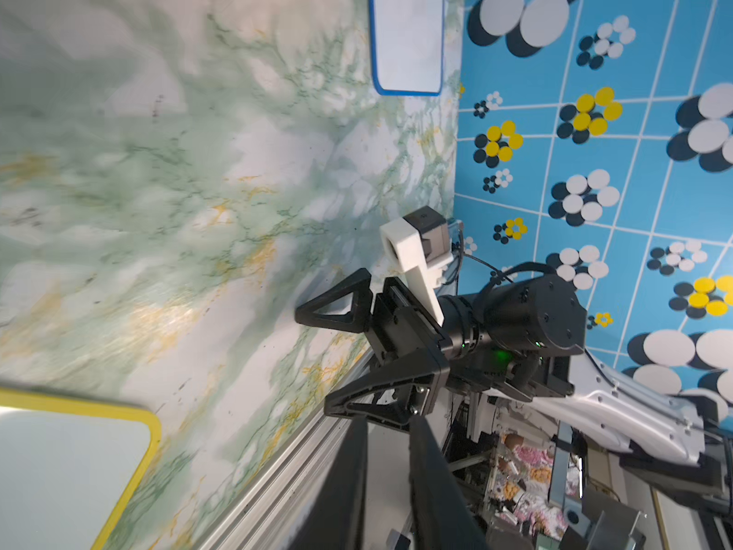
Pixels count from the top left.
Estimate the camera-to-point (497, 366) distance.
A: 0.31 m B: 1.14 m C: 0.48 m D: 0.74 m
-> A
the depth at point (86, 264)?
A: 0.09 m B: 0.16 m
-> B
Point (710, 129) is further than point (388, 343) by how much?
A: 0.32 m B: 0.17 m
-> B
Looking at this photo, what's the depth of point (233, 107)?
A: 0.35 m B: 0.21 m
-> B
